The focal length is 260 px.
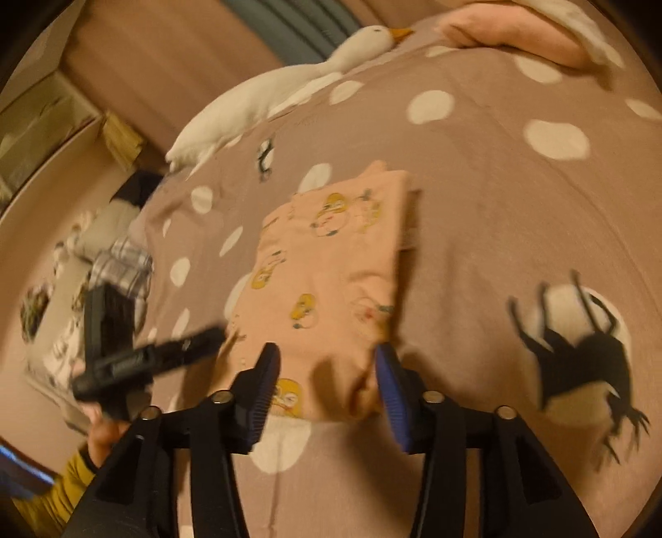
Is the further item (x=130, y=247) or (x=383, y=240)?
(x=130, y=247)

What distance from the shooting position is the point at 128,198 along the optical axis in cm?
103.0

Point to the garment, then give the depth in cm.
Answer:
(327, 265), 18.8 cm

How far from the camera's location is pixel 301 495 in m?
0.11

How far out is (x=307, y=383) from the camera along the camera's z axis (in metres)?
0.13

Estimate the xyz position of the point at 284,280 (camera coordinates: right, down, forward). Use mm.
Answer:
(-38, -3, 212)

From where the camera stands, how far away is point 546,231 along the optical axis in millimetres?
107

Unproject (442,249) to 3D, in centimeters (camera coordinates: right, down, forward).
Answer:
(7.2, -2.2, 15.2)

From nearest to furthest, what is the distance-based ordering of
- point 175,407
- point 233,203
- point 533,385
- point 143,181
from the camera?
point 533,385
point 175,407
point 233,203
point 143,181

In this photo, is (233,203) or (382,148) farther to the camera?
(233,203)

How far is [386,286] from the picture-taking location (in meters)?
0.14

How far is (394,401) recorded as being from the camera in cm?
8.3

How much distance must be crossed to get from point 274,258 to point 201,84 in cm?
131.9

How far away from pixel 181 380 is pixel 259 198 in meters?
0.33

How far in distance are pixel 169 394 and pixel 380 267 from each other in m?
0.33

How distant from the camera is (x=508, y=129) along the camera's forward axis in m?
0.17

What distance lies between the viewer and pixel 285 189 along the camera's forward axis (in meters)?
0.39

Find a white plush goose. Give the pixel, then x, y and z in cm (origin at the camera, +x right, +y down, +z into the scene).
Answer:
(290, 79), at (-10.5, -54.7, 51.1)

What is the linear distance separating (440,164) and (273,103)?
52.6 centimetres
